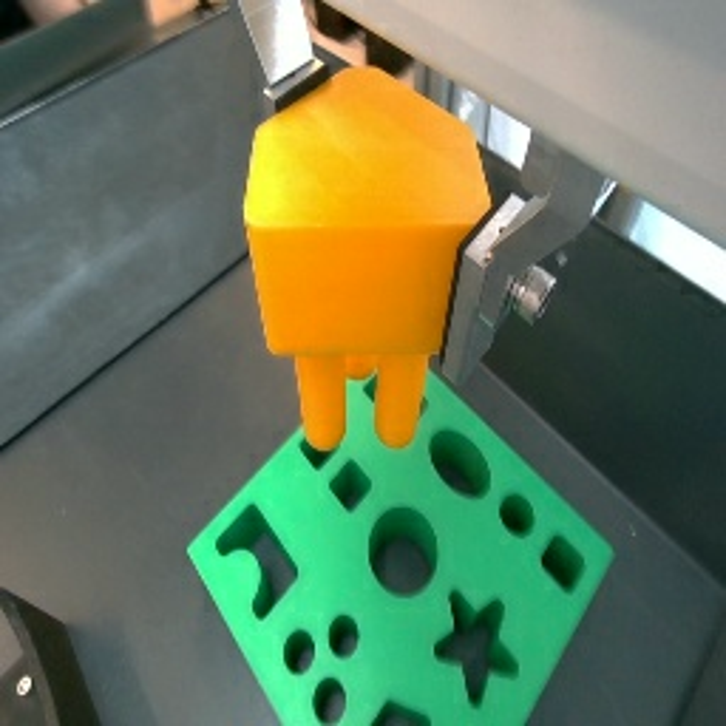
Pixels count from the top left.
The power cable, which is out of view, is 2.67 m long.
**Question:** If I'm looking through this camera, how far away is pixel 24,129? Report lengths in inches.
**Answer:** 14.5

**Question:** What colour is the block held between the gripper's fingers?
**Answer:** The held block is orange.

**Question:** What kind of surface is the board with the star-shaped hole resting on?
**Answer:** It is resting on a flat, dark grey surface.

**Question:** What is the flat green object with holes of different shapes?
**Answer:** A shape-sorting board

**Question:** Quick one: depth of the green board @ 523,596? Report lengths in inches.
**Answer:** 12.4

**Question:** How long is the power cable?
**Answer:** The power cable is 2.67 m long.

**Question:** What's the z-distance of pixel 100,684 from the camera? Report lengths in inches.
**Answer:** 13.7

